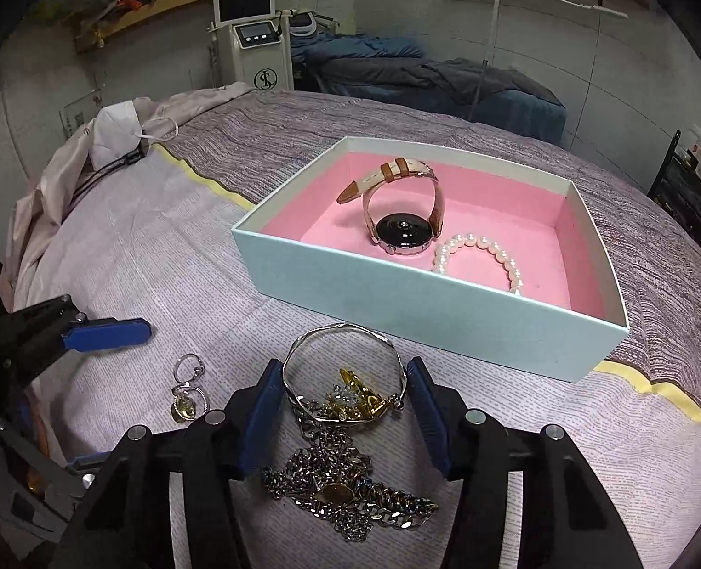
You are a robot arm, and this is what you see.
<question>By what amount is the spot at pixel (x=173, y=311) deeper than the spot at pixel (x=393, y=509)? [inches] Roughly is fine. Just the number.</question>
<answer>3</answer>
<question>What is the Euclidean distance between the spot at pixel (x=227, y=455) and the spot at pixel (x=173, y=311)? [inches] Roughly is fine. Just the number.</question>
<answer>5</answer>
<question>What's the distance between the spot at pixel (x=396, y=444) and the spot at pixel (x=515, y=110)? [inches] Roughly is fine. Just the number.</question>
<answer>38</answer>
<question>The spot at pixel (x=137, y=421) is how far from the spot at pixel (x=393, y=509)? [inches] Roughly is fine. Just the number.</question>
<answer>5</answer>
